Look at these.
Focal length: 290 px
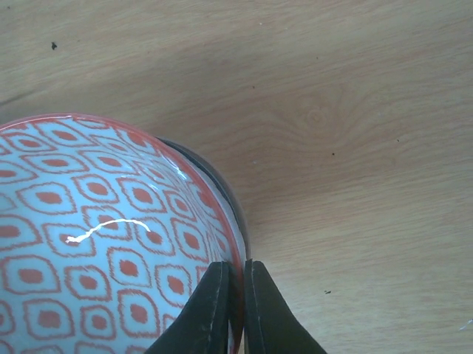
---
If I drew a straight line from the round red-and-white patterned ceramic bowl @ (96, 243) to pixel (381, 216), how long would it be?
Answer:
165 millimeters or so.
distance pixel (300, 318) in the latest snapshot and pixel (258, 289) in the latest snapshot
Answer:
Approximately 142 millimeters.
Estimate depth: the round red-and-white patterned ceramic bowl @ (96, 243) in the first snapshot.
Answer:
I'd estimate 128 millimeters.
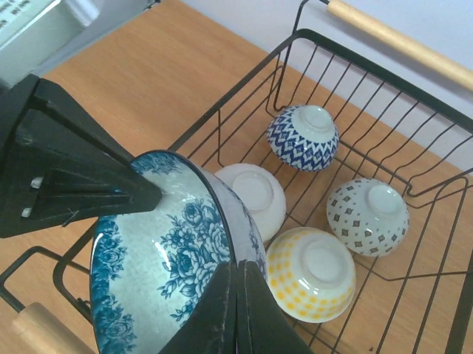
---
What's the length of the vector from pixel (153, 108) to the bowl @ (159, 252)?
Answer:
approx 363 millimeters
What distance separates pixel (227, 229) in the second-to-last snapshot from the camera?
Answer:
About 88 millimeters.
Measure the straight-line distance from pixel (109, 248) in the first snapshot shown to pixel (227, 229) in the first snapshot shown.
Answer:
Approximately 68 millimeters.
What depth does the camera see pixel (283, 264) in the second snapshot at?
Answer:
Around 344 millimeters.
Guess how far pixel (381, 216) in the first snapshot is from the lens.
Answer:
It's 185 millimeters away.
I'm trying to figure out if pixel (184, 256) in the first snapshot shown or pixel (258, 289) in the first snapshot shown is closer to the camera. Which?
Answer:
Closer: pixel (258, 289) in the first snapshot shown
